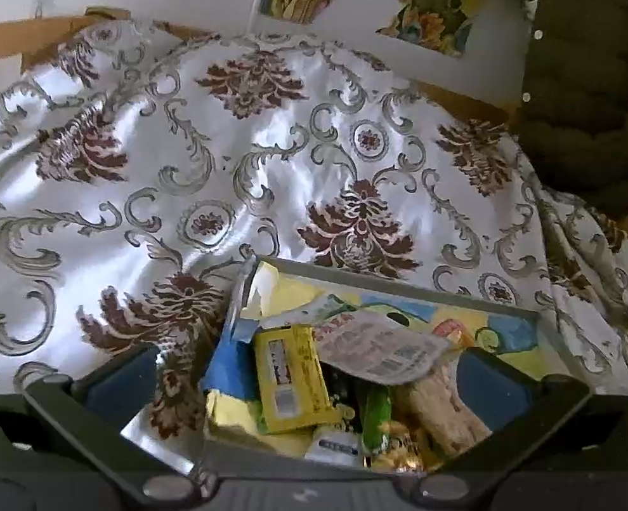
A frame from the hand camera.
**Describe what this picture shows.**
A dark gripper is in front of an open box of assorted packaged items, set against a shiny pale fabric with dark red and grey ornamental patterns.

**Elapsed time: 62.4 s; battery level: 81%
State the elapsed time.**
The elapsed time is 62.4 s.

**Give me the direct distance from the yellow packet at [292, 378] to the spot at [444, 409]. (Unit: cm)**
12.0 cm

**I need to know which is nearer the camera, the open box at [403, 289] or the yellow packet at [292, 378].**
the yellow packet

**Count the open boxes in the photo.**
One open box.

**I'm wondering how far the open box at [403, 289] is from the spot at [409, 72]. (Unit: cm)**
80.4 cm

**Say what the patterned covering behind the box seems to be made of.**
It seems to be made of a shiny, satin-like fabric.

